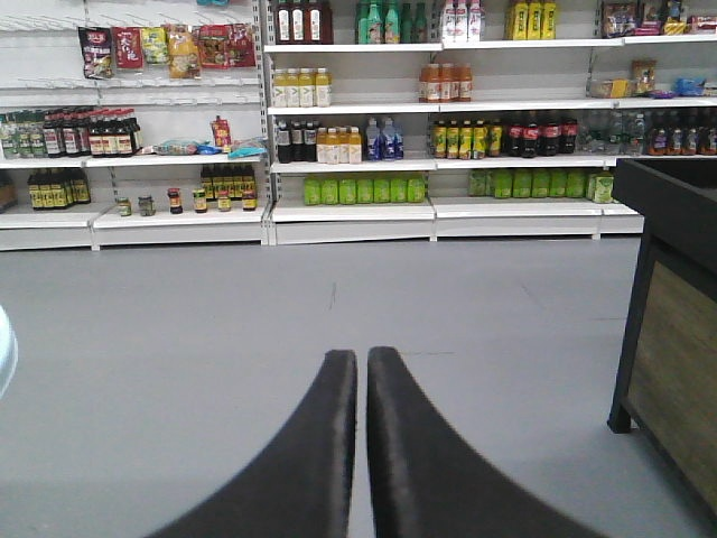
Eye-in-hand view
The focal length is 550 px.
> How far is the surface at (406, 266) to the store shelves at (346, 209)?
0.56 m
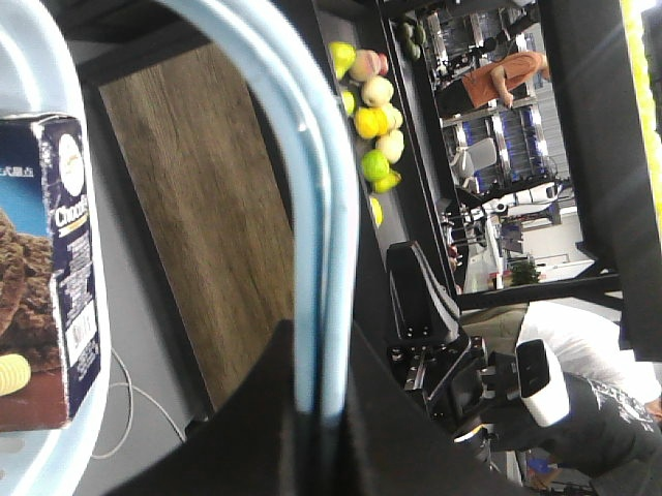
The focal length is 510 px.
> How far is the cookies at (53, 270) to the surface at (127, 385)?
1.26 m
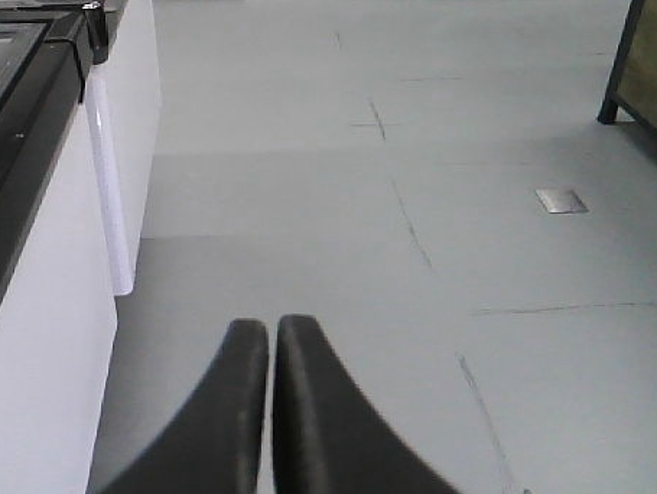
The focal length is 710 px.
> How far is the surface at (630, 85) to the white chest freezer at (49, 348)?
2.17 m
